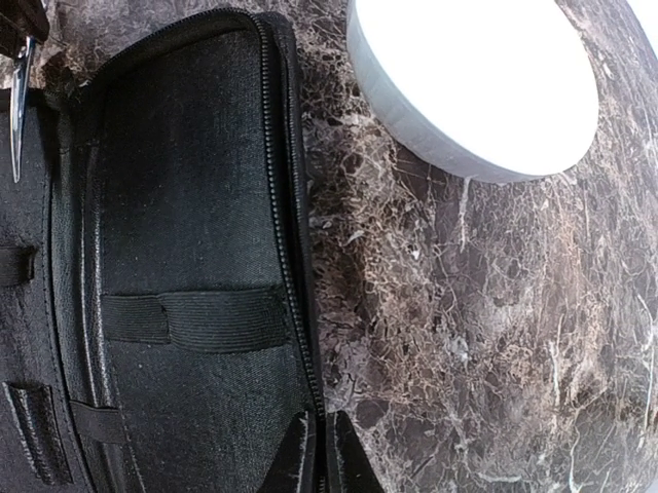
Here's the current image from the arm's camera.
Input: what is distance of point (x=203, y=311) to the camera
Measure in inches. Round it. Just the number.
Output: 4
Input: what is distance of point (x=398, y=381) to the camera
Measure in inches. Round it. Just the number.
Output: 6
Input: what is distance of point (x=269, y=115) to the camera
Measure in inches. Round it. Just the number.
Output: 4
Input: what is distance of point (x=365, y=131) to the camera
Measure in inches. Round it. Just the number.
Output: 6
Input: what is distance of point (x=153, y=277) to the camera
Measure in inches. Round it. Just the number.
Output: 5
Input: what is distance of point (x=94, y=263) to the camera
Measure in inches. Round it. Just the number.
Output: 5
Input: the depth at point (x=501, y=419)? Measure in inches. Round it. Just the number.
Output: 7
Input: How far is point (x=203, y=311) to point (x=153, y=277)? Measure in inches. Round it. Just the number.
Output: 1
